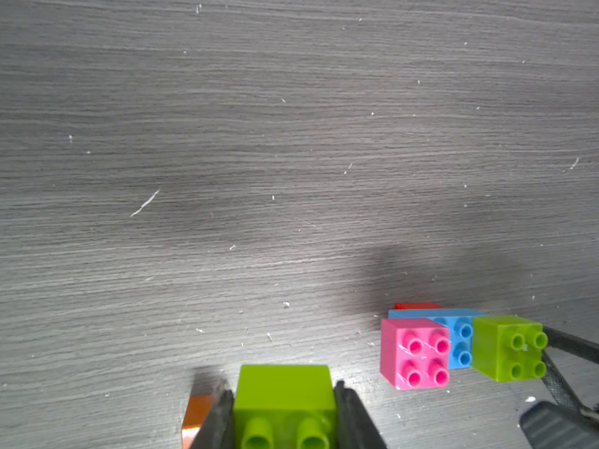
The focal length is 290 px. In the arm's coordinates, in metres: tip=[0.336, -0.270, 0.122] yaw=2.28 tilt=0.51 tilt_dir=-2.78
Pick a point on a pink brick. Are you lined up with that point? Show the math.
Pink brick: at (414, 339)
Where the gripper would land: (281, 408)
Offset right in the image ~ 0.078 m
Offset up in the image ~ 0.005 m
Image right, in the arm's axes = (cos(yaw), sin(yaw)) = (cos(2.28), sin(2.28)) = (-0.651, 0.759)
Image up, in the arm's axes = (-sin(yaw), cos(yaw)) = (-0.759, -0.651)
Move = offset right * image right + offset up * image up = 0.078 * (-0.651, 0.759) + 0.005 * (-0.759, -0.651) = (-0.055, 0.056) m
New position = tip + move = (0.336, -0.270) + (-0.055, 0.056) = (0.281, -0.214) m
Length of the move = sqrt((-0.055)**2 + 0.056**2) = 0.078 m
Lined up (within 0.02 m)? 0.078 >= 0.02, so no
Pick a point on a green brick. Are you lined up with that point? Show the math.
Green brick: at (283, 403)
Where the gripper would land: (281, 408)
Offset right in the image ~ -0.002 m
Offset up in the image ~ 0.010 m
Image right, in the arm's axes = (cos(yaw), sin(yaw)) = (cos(2.28), sin(2.28)) = (-0.651, 0.759)
Image up, in the arm's axes = (-sin(yaw), cos(yaw)) = (-0.759, -0.651)
Move = offset right * image right + offset up * image up = -0.002 * (-0.651, 0.759) + 0.010 * (-0.759, -0.651) = (-0.006, -0.008) m
New position = tip + move = (0.336, -0.270) + (-0.006, -0.008) = (0.330, -0.278) m
Length of the move = sqrt((-0.006)**2 + (-0.008)**2) = 0.010 m
Lined up (within 0.02 m)? 0.010 < 0.02, so yes
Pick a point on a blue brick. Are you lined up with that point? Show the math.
Blue brick: at (457, 318)
Where the gripper would land: (281, 408)
Offset right in the image ~ 0.120 m
Offset up in the image ~ 0.011 m
Image right, in the arm's axes = (cos(yaw), sin(yaw)) = (cos(2.28), sin(2.28)) = (-0.651, 0.759)
Image up, in the arm's axes = (-sin(yaw), cos(yaw)) = (-0.759, -0.651)
Move = offset right * image right + offset up * image up = 0.120 * (-0.651, 0.759) + 0.011 * (-0.759, -0.651) = (-0.086, 0.084) m
New position = tip + move = (0.336, -0.270) + (-0.086, 0.084) = (0.250, -0.186) m
Length of the move = sqrt((-0.086)**2 + 0.084**2) = 0.120 m
Lined up (within 0.02 m)? 0.120 >= 0.02, so no
